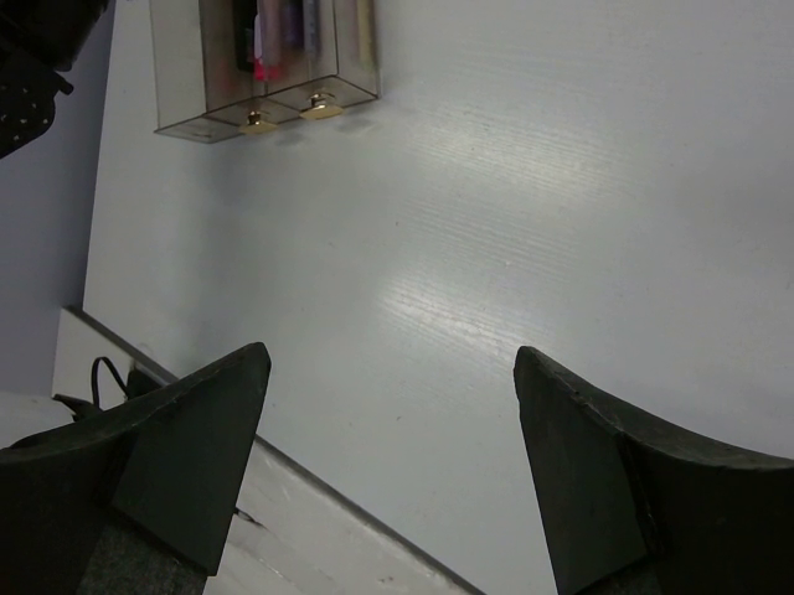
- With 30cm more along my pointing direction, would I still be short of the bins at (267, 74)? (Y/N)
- Y
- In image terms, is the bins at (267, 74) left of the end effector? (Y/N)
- Y
